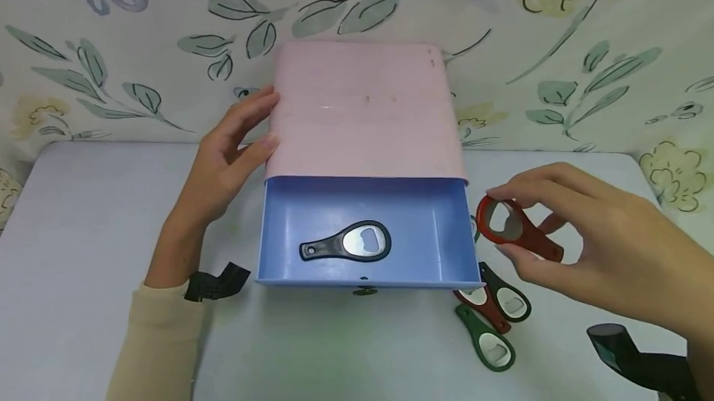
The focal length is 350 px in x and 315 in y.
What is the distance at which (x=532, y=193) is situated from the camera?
0.27m

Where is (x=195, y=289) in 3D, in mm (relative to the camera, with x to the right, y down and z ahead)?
(-167, 102, 360)

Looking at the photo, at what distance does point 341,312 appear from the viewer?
48.4 centimetres

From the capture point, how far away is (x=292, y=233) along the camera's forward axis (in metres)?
0.36

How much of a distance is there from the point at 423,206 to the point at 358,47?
210 millimetres

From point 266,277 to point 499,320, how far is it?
0.34m

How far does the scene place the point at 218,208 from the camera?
1.090ft

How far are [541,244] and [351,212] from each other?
0.17 metres

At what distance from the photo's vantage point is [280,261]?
0.34 meters

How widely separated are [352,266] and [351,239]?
3.2cm

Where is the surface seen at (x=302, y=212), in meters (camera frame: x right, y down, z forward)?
(-0.056, 0.013, 0.363)

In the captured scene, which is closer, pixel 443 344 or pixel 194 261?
pixel 194 261

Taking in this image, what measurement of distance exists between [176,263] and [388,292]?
0.922 feet

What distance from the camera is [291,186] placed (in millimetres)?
366

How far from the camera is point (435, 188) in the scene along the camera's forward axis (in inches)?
15.15

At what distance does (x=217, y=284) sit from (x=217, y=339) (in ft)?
0.44

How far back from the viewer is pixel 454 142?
0.36m

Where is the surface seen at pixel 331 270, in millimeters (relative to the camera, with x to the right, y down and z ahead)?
(-25, 75, 346)

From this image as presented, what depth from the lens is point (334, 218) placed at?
14.57 inches

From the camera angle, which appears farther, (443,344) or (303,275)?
(443,344)
